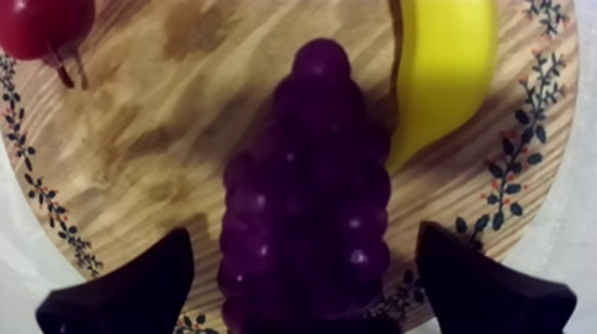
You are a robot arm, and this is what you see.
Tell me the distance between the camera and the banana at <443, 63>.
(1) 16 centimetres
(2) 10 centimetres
2
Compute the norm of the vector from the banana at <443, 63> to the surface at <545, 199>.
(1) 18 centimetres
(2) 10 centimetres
2
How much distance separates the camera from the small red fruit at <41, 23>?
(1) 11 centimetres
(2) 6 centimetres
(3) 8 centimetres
1
